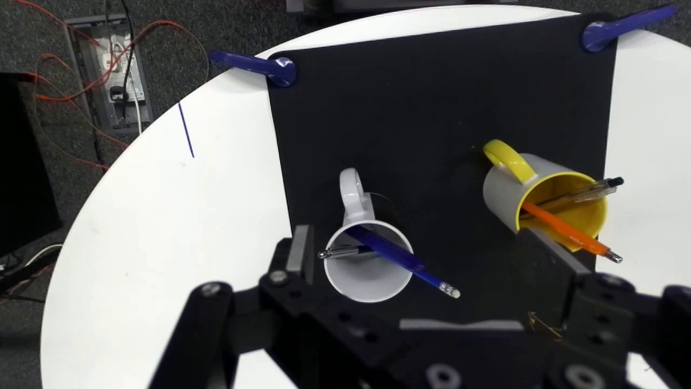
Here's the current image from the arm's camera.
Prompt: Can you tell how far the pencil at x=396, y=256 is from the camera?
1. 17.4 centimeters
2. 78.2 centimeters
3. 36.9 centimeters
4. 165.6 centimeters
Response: 3

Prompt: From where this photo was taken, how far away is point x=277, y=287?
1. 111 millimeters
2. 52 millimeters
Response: 1

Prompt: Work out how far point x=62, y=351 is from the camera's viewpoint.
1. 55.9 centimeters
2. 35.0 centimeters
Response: 1

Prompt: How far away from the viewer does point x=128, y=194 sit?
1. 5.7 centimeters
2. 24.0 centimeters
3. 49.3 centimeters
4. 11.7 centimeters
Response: 3

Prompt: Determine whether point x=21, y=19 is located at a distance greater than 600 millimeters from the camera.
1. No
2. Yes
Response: 2

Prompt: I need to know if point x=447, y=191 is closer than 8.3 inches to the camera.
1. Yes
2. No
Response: 2

